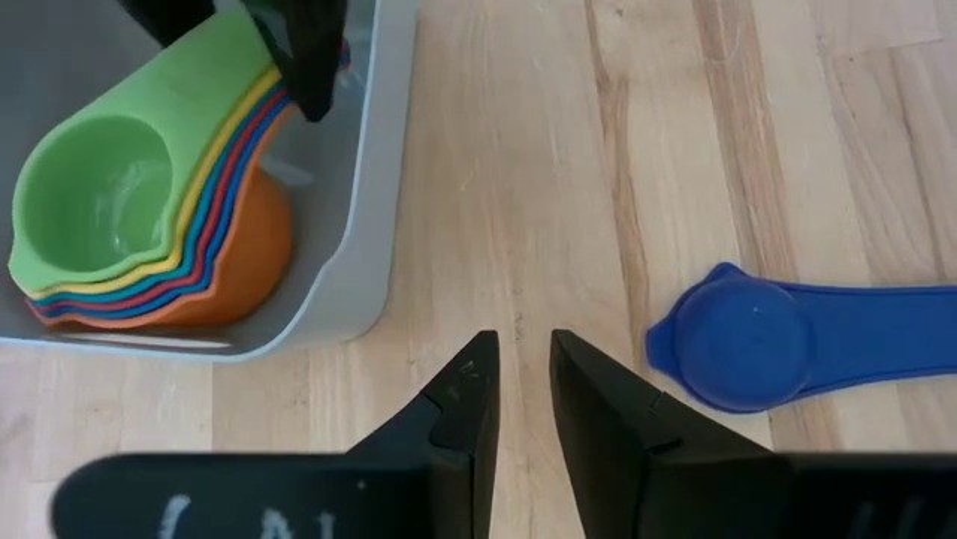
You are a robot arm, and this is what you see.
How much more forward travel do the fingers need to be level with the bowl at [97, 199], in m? Approx. 0.072 meters
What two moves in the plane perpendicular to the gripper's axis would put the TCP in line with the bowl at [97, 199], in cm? Left 14.7 centimeters, up 2.2 centimeters
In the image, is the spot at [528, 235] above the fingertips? Yes
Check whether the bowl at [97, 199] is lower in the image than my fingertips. No
